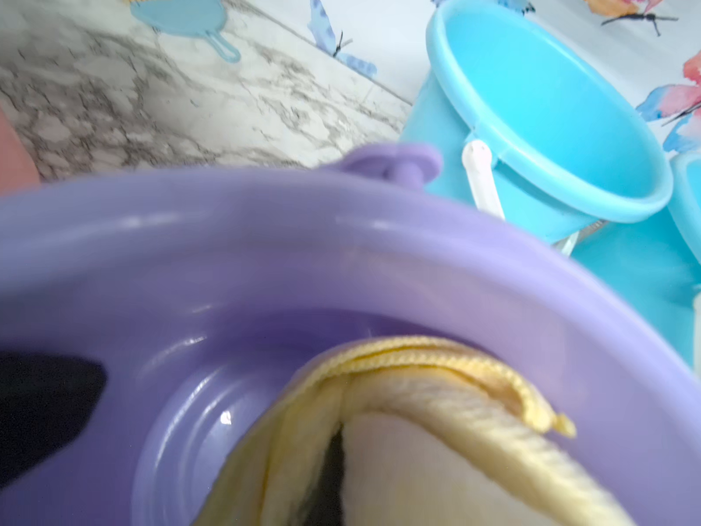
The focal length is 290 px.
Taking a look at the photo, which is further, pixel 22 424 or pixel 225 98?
pixel 225 98

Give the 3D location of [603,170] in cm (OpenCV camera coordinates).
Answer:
(23.1, -7.8, 26.4)

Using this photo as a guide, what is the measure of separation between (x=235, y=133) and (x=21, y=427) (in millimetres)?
332

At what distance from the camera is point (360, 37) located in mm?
466

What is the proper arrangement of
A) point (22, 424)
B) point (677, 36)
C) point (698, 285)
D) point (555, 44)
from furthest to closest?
point (677, 36), point (555, 44), point (698, 285), point (22, 424)

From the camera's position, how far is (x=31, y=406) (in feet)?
0.206

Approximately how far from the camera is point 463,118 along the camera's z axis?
0.598 feet

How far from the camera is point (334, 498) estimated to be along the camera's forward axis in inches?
2.56

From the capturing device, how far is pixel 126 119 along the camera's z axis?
30.2cm

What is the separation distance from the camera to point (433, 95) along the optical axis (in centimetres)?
20.5

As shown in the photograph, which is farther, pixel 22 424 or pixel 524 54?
pixel 524 54

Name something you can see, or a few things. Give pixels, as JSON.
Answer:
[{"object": "bucket", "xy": [252, 236]}, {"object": "pale yellow cloth", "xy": [433, 400]}]

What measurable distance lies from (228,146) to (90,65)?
16.2cm

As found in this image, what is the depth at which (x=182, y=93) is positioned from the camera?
1.114ft

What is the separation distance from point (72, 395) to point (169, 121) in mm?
327

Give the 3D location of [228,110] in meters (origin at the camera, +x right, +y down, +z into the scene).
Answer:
(-0.145, -0.169, 0.351)

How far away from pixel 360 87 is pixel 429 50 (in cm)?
29.7

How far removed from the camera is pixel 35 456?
66 millimetres
